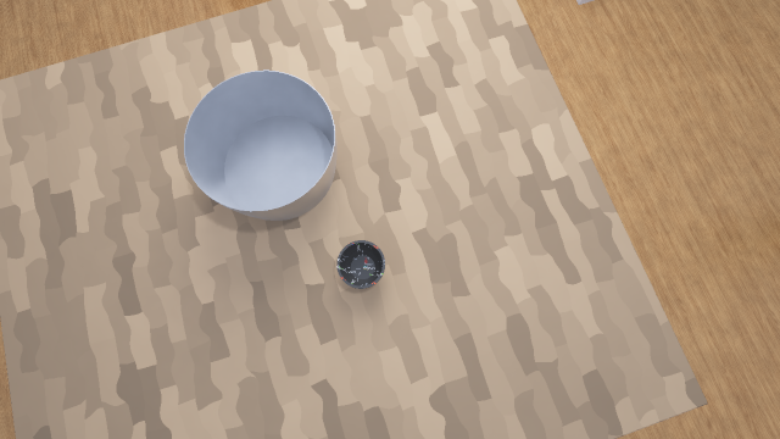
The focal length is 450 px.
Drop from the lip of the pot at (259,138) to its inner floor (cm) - 13 centimetres
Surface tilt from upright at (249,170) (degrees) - 90°
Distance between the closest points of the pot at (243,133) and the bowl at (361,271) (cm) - 9 centimetres
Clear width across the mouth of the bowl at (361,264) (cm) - 7 centimetres
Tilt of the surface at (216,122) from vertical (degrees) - 7°
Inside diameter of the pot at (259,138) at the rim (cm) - 24 centimetres
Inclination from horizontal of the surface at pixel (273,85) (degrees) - 84°
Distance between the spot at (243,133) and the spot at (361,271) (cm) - 35 centimetres
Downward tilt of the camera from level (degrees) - 76°
